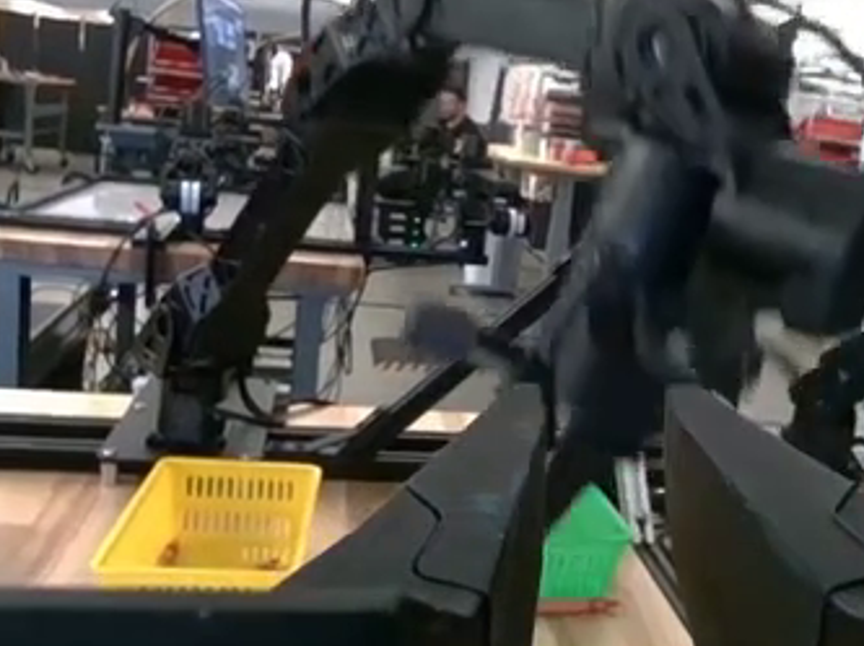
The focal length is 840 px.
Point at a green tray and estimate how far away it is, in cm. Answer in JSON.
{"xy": [590, 538], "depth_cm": 56.7}
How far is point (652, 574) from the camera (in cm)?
63.7
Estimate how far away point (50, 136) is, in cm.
484.7
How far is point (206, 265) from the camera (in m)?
0.679
